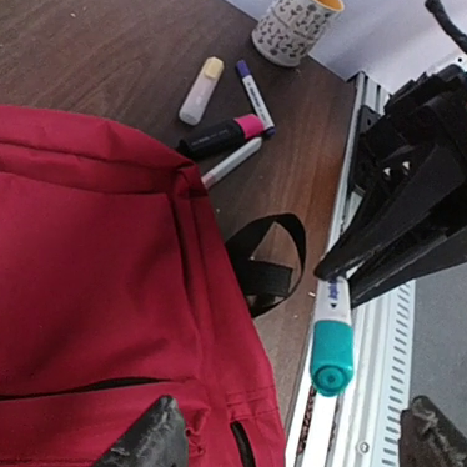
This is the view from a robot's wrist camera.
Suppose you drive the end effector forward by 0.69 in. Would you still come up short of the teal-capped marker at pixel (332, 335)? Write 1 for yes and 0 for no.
1
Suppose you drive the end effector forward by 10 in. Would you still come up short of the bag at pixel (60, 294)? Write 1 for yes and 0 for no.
0
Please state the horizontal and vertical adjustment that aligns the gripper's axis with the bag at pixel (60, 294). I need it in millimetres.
138 to the left and 54 down
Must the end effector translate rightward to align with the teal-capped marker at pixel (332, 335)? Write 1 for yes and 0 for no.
1
